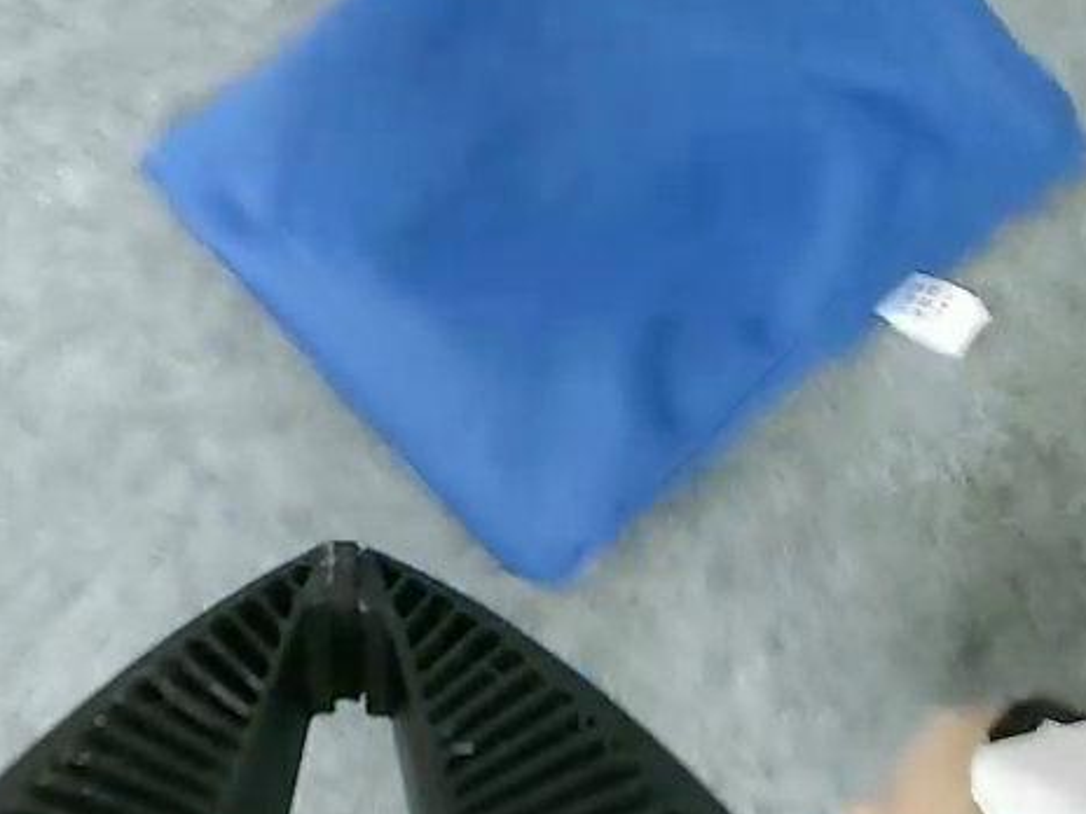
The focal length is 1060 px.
For the tiny unreadable tag at pixel (935,314), the width is 0.024 m.
The distance from the camera to the tiny unreadable tag at pixel (935,314) comes out to 0.263 m.
